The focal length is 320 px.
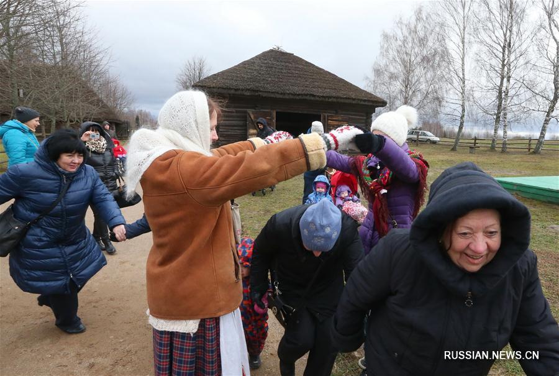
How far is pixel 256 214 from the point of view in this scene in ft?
22.5

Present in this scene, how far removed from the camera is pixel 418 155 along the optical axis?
7.72 feet

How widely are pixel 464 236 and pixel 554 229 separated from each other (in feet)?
21.9

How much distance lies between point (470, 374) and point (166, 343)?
136cm

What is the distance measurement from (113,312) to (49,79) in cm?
1463

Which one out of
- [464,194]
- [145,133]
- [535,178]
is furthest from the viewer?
[535,178]

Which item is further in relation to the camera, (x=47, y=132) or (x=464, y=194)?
(x=47, y=132)

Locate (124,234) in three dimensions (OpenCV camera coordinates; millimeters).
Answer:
(-1229, 370, 2541)

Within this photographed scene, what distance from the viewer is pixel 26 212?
255 centimetres

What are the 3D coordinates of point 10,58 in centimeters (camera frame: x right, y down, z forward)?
(-941, -454, 1120)

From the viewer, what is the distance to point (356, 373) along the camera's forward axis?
2.60 m

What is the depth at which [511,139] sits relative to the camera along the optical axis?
88.8ft

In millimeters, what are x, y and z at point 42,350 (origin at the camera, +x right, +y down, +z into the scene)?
(-2078, 1427, 2809)

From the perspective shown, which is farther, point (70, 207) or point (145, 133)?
point (70, 207)

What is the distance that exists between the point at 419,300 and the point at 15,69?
49.1 ft

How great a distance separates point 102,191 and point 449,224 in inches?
110

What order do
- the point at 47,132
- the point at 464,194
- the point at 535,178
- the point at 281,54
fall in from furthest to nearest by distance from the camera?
the point at 47,132
the point at 281,54
the point at 535,178
the point at 464,194

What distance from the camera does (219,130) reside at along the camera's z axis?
42.1ft

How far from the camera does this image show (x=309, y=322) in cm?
233

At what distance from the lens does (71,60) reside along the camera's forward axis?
15609 mm

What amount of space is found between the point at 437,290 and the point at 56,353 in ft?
10.3

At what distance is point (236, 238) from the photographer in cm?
199

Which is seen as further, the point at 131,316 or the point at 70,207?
the point at 131,316
